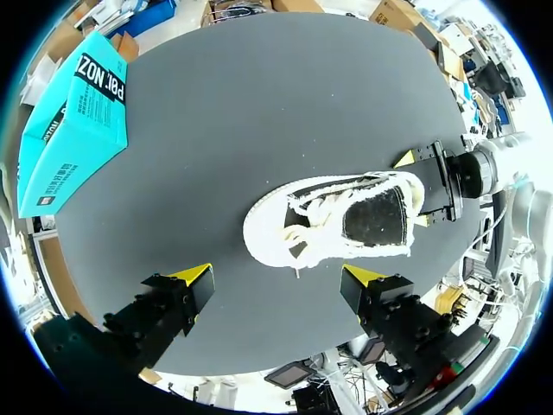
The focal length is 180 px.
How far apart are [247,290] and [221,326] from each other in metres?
0.089

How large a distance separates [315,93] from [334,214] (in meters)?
0.193

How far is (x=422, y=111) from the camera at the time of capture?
0.859 ft

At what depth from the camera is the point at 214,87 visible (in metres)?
0.223

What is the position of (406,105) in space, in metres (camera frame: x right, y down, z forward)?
(0.254, -0.194, 0.256)

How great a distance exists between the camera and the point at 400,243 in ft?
0.459

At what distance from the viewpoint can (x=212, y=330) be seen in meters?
0.237

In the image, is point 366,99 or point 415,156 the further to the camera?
point 366,99

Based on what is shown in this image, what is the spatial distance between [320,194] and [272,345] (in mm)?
272

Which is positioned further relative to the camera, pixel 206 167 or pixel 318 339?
pixel 318 339

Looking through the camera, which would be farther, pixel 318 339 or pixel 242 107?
pixel 318 339

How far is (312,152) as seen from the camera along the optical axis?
9.44 inches

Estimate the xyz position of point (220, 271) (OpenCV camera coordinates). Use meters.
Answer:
(-0.081, 0.097, 0.234)

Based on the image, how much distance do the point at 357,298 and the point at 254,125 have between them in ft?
0.750

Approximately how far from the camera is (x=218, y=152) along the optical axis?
22.8 centimetres

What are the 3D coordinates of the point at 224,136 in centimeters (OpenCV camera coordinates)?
(-7.3, -9.0, 22.8)

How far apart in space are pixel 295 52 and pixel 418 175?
1.017 ft

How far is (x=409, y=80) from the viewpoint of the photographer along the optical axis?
25.8 centimetres

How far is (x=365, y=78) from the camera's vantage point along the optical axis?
0.245 metres

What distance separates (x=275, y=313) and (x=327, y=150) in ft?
0.835

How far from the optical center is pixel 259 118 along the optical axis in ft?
0.759
